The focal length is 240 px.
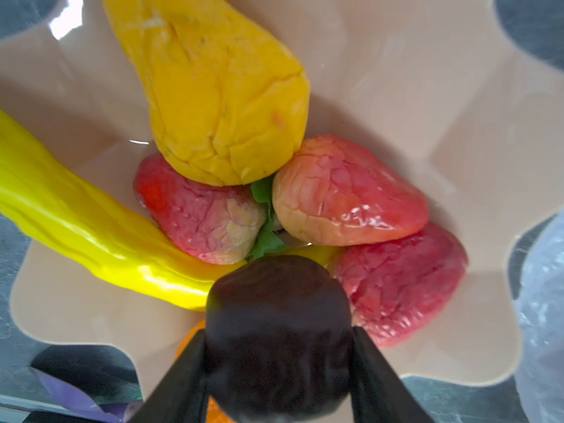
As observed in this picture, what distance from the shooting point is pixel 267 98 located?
77 mm

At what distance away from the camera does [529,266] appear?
0.572ft

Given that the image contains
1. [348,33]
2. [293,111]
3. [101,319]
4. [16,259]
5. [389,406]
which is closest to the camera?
[389,406]

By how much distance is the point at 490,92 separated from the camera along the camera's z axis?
0.315ft

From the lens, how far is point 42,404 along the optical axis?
0.791 ft

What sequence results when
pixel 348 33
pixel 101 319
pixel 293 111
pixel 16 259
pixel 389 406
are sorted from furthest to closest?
pixel 16 259, pixel 101 319, pixel 348 33, pixel 293 111, pixel 389 406

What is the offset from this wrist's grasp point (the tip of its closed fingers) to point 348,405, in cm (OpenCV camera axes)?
(3.8, 4.5, 3.0)

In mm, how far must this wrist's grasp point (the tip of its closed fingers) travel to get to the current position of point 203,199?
67

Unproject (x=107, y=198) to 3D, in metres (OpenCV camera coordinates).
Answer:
(-0.080, -0.005, 0.105)

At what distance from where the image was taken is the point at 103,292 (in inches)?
5.26

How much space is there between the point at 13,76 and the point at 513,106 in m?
0.19

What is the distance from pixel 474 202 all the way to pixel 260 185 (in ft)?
0.33

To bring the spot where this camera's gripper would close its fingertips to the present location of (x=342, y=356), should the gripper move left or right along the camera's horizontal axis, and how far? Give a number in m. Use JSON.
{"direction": "right", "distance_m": 0.024}

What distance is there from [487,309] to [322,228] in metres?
0.09

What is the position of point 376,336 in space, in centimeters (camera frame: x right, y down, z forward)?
(4.3, 5.3, 11.1)

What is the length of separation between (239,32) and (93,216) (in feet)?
0.29

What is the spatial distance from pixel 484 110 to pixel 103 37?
160mm

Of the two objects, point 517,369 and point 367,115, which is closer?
point 367,115

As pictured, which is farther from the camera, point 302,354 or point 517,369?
point 517,369

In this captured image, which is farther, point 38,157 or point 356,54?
point 356,54

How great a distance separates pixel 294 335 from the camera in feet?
0.25

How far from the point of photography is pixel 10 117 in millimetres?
85

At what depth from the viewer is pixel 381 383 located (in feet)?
0.22

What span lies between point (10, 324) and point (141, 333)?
0.17 metres

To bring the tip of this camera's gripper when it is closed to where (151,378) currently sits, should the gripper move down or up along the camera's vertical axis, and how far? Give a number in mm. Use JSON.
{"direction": "down", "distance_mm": 47}

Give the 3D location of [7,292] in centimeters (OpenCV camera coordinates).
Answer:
(-23.5, 6.4, 19.2)

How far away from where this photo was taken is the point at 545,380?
0.21m
